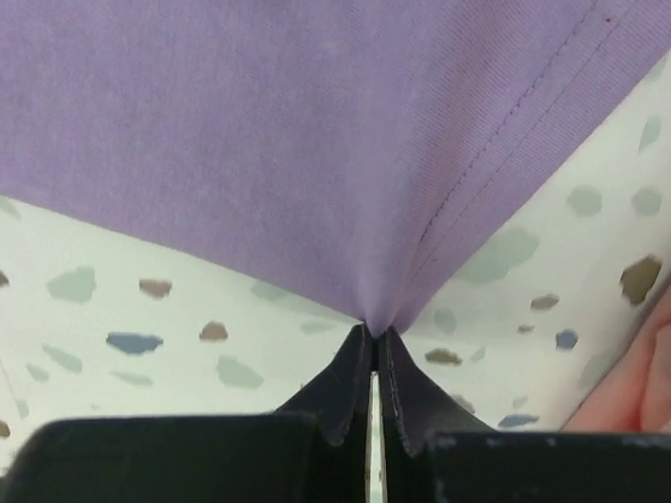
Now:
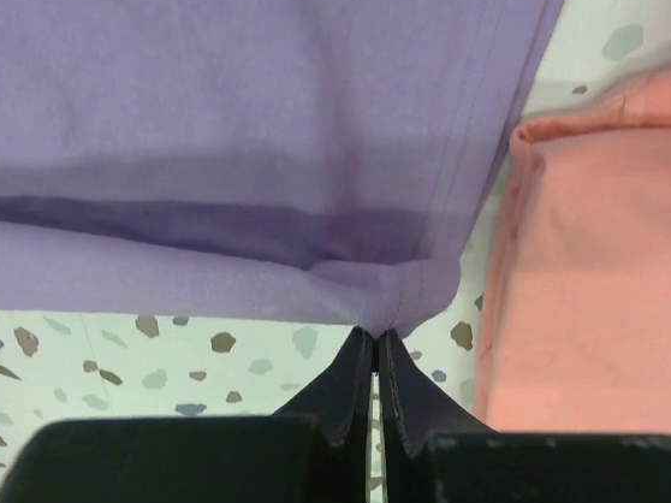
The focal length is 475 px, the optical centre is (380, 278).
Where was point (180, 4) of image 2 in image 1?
out of view
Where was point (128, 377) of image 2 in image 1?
[19, 273]
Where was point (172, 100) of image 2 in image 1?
out of view
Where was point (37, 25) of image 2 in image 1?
out of view
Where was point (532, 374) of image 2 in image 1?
out of view
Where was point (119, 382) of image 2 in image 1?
[2, 280]
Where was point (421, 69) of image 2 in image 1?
out of view
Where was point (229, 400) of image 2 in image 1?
[204, 336]
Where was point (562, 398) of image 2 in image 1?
out of view
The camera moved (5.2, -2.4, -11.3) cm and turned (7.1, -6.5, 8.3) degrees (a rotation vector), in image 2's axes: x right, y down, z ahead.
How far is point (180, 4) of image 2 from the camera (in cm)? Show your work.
Same point in image 1: out of view, so can't triangulate
Estimated depth ≈ 16.1 cm
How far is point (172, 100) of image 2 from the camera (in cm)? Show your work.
Same point in image 1: out of view, so can't triangulate
Estimated depth ≈ 17.9 cm
